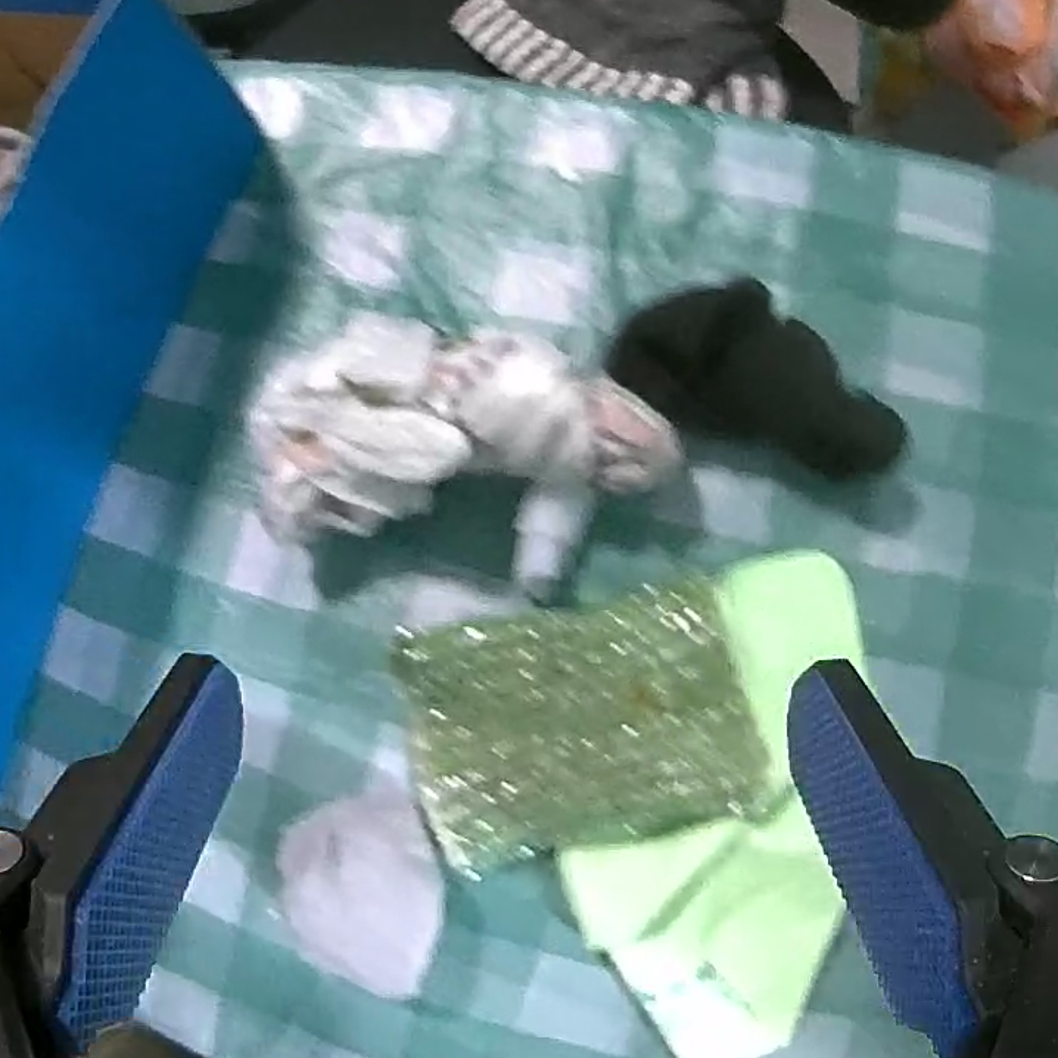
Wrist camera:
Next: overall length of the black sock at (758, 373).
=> about 8.9 cm
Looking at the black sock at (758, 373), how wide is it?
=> about 4.4 cm
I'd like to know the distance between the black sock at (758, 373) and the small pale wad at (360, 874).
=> about 19.0 cm
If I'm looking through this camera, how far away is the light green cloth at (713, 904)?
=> about 24.8 cm
